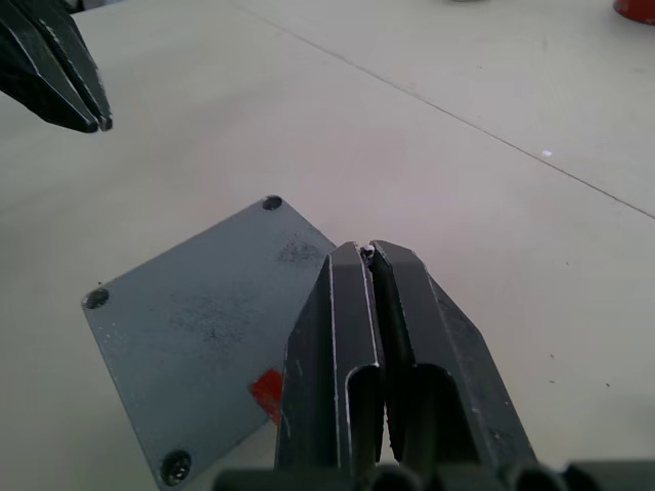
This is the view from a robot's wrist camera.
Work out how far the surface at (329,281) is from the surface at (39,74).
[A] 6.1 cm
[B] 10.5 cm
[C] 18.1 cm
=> [B]
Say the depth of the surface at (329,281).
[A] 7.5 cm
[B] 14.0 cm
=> [A]
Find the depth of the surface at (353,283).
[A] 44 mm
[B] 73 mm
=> [B]
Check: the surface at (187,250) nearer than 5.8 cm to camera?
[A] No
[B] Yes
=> [A]
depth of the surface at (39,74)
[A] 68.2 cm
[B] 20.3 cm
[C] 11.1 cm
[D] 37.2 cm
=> [C]
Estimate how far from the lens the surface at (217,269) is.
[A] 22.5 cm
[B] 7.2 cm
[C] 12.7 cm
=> [C]
